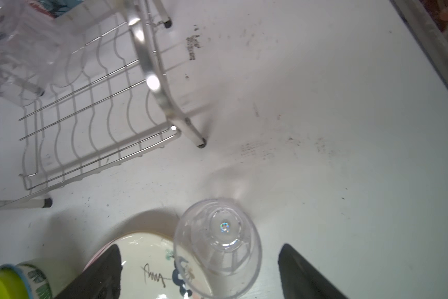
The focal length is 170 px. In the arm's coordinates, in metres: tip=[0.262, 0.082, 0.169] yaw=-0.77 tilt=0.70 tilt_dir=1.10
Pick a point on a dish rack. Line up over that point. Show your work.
Dish rack: pixel (97, 122)
Going straight down, the gripper lands at: (226, 213)
Offset right in the image: about -0.239 m
Offset up in the image: about 0.150 m
Image right, in the arm's axes = (cos(yaw), sin(yaw)) = (cos(-0.77), sin(-0.77)) = (0.718, -0.696)
Image up, in the arm's axes = (-sin(yaw), cos(yaw)) = (0.696, 0.718)
Move = offset right * image right + offset up * image up = -0.239 * (0.718, -0.696) + 0.150 * (0.696, 0.718) = (-0.067, 0.274) m
New position = tip + move = (0.262, 0.082) + (-0.067, 0.274) = (0.195, 0.356) m
Length of the move = sqrt((-0.067)^2 + 0.274^2) = 0.282 m
Lined up already (within 0.02 m)? 0.282 >= 0.02, so no
